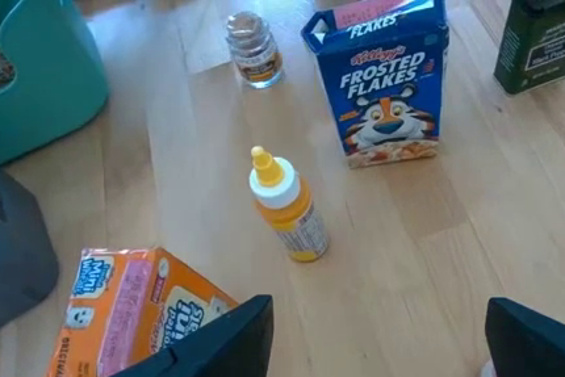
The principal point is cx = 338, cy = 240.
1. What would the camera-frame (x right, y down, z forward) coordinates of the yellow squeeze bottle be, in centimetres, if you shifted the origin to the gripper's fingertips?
-4.2, -3.6, 14.3
